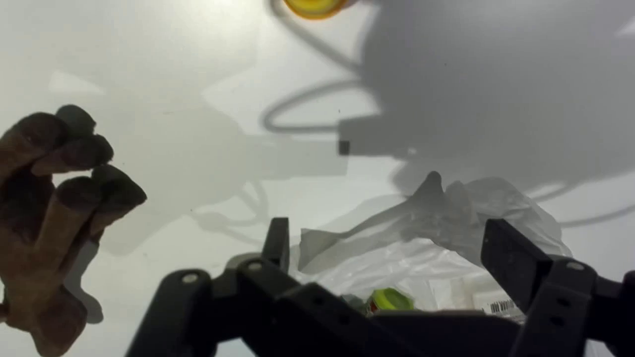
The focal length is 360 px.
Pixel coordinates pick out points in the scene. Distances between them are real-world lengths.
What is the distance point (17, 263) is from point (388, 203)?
317mm

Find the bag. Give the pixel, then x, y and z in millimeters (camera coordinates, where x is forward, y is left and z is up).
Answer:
[397,260], at (310, -67, -68)

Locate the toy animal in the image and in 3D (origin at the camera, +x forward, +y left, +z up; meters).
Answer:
(32,277), at (0.309, 0.243, -0.083)

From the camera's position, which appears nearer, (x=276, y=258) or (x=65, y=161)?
(x=276, y=258)

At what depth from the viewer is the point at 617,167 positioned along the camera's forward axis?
11.98 inches

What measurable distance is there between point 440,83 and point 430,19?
47 mm

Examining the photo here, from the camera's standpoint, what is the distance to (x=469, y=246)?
321 mm

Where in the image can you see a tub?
[316,5]

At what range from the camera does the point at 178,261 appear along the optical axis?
0.363 meters

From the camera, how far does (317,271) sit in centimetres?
29.7

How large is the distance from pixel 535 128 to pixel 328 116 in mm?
165

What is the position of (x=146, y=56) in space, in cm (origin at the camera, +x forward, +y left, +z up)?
(27.0, 12.8, 9.2)

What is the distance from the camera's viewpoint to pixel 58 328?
329 mm

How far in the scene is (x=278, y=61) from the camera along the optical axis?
26.9 cm

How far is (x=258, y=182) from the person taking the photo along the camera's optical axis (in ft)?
1.045

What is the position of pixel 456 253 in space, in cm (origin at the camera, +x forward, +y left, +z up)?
(32.7, -12.4, -6.6)

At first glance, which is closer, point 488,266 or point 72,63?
point 488,266

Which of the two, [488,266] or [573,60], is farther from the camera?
[573,60]

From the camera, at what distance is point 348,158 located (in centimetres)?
30.6

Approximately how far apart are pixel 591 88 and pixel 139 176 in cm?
36.9
